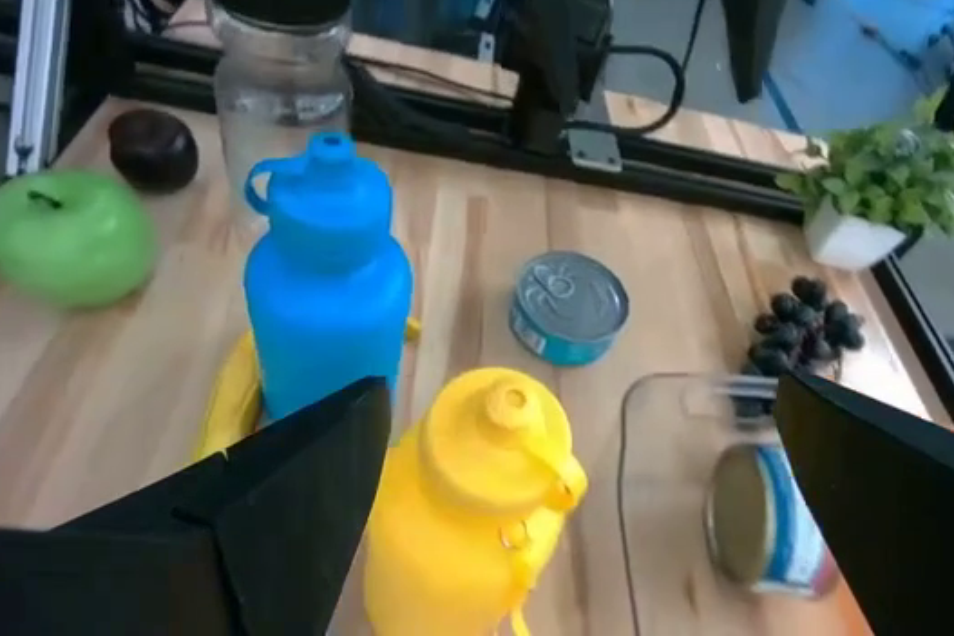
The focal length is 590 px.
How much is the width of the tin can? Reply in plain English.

To grasp the tin can, the gripper must open about 81 mm.

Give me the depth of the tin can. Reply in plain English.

The image puts the tin can at a depth of 424 mm.

